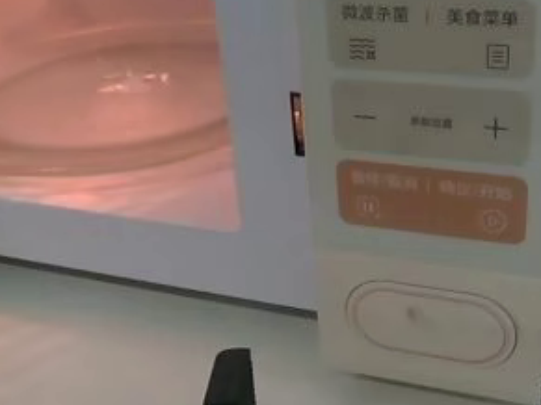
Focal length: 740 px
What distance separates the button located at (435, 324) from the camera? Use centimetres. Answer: The depth is 24.7 centimetres.
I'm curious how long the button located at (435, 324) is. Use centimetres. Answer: Around 5.7 centimetres long.
